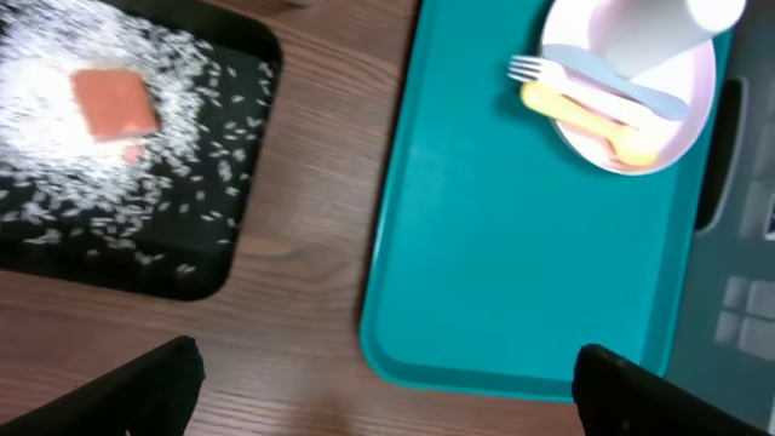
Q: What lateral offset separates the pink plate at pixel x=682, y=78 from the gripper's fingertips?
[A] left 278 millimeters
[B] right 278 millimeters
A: B
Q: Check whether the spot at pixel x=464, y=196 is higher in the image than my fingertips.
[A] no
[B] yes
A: B
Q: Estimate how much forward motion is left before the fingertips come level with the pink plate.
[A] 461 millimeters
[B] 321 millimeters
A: B
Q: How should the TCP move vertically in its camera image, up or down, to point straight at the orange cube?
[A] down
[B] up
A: B
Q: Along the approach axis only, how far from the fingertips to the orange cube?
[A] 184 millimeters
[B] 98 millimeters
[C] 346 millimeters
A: A
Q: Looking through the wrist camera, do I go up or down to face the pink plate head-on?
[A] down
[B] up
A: B
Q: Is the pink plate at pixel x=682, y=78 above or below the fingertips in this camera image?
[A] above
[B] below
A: A
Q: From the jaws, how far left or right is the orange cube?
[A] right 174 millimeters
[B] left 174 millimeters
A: B
